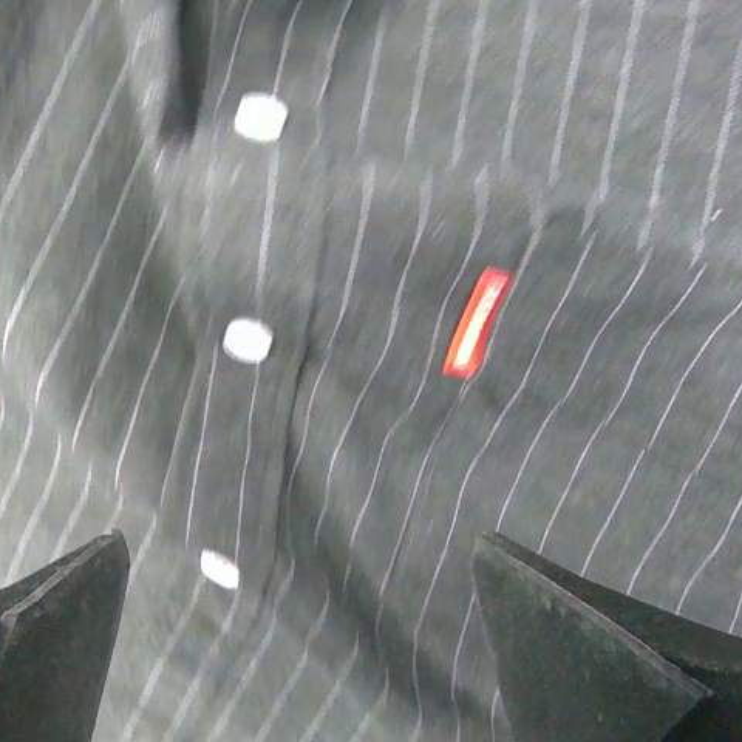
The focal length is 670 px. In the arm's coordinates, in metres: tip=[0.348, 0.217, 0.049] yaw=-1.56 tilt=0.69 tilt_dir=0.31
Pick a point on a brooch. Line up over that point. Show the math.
Brooch: pixel (476, 322)
Where the gripper would land: (322, 511)
Gap right in the picture ≈ 0.038 m
Gap up in the picture ≈ 0.048 m
Picture right, in the arm's axes = (cos(yaw), sin(yaw)) = (cos(-1.56), sin(-1.56)) = (0.011, -1.000)
Picture up, in the arm's axes = (-sin(yaw), cos(yaw)) = (1.000, 0.011)
Move = gap right × picture right + gap up × picture up = 0.038 × (0.011, -1.000) + 0.048 × (1.000, 0.011) = (0.048, -0.037) m
New position = tip + move = (0.348, 0.217) + (0.048, -0.037) = (0.396, 0.180) m
Length of the move = √(0.048² + (-0.037)²) = 0.061 m
Already lined up (within 0.02 m)? 0.061 ≥ 0.02, so no
